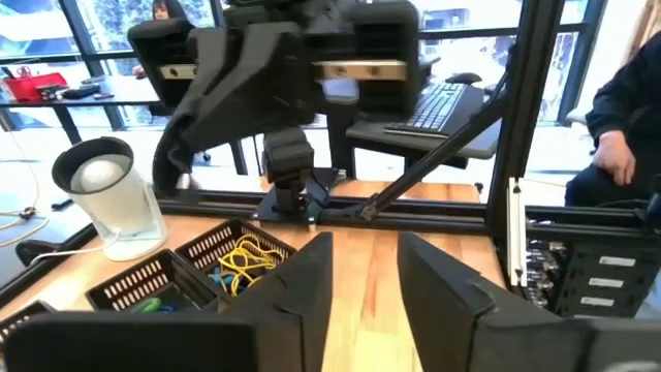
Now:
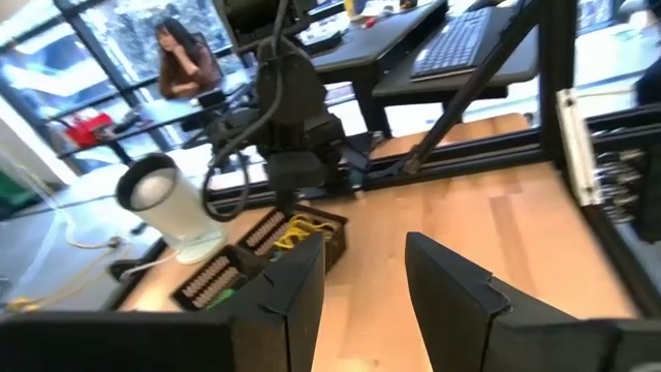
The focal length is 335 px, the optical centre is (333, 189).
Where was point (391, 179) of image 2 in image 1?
[346, 220]
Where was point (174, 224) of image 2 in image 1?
[111, 215]
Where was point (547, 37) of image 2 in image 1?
[509, 129]
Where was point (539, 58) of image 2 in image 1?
[499, 143]
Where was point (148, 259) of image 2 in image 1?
[69, 246]
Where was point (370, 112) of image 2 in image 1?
[338, 148]
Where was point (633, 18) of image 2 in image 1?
[574, 125]
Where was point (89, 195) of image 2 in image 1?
[11, 155]
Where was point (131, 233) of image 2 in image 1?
[52, 207]
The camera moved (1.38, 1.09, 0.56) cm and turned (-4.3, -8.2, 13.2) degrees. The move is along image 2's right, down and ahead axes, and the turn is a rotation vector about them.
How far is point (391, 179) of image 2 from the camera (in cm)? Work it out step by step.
Same point in image 1: (346, 220)
Lens distortion: small
With the camera's turn undone = (346, 220) rotated by (4.3, 8.2, -13.2) degrees = (398, 186)
Parallax in x = 398 − 391 = 7 px, too small to triangulate
Depth by eye ≈ 58.6 cm
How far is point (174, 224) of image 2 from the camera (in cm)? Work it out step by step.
Same point in image 1: (111, 215)
Lens distortion: small
With the camera's turn undone = (111, 215) rotated by (4.3, 8.2, -13.2) degrees = (183, 230)
Parallax in x = 183 − 174 = 9 px, too small to triangulate
Depth by eye ≈ 57.6 cm
